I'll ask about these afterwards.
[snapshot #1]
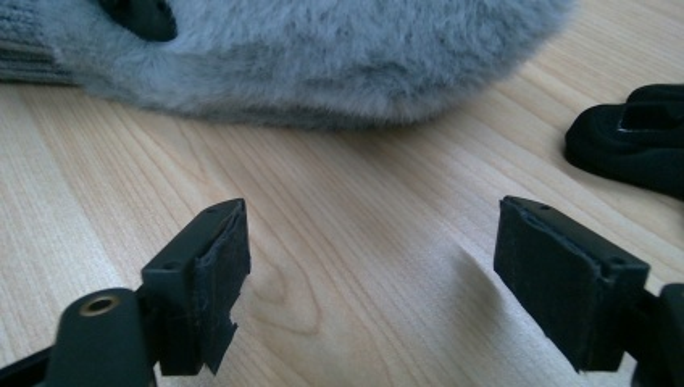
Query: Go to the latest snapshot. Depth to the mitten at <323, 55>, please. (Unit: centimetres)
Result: 10.8
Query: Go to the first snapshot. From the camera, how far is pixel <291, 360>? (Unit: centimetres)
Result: 9.7
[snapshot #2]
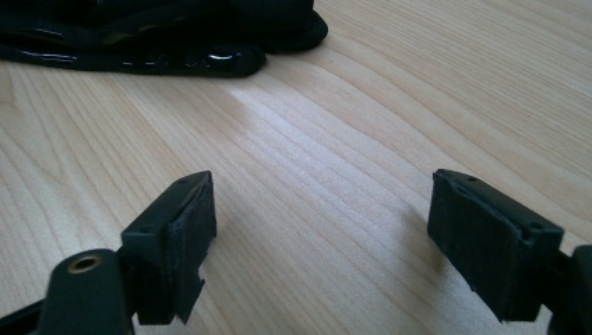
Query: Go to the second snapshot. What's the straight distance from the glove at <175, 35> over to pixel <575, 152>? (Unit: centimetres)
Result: 17.6
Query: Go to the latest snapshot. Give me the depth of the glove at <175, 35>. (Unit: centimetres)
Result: 13.8
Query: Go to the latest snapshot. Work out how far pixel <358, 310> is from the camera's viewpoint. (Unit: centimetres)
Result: 9.1
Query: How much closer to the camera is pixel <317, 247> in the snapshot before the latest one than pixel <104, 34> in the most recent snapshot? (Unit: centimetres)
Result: 2.1
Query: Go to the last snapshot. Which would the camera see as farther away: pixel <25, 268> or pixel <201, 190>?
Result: pixel <25, 268>
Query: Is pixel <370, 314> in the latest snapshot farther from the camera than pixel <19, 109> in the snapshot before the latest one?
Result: No.
